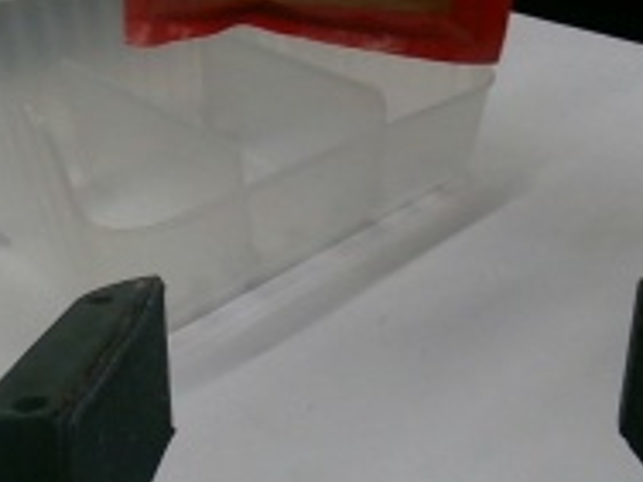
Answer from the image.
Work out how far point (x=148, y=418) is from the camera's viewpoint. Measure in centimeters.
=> Approximately 9.1 cm.
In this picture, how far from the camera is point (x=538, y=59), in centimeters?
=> Approximately 53.6 cm.
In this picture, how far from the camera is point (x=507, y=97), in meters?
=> Approximately 0.477 m.
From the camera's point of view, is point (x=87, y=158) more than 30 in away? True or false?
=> False.
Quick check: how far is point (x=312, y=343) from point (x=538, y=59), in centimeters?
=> Approximately 35.0 cm.
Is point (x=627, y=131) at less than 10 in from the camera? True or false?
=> False.
